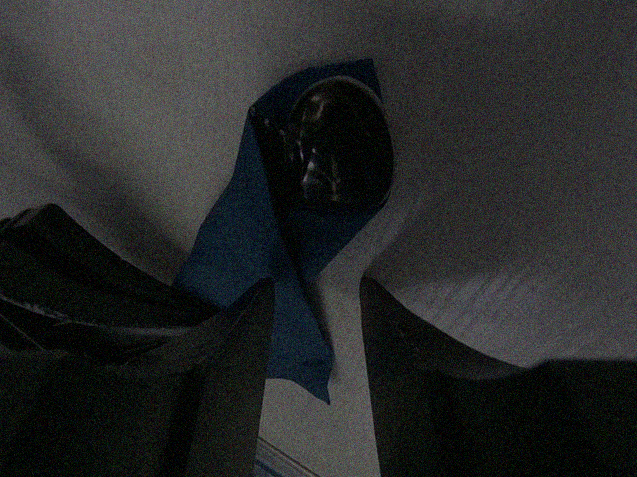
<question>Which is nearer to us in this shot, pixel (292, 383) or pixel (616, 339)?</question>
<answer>pixel (616, 339)</answer>
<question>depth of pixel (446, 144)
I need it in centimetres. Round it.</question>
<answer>11 cm</answer>
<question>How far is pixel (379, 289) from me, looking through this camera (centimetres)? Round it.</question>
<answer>13 cm</answer>
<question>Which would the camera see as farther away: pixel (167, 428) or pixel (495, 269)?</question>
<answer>pixel (495, 269)</answer>
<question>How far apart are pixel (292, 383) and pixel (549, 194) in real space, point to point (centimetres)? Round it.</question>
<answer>19 cm</answer>
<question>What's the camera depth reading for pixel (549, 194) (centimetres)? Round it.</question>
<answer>10 cm</answer>
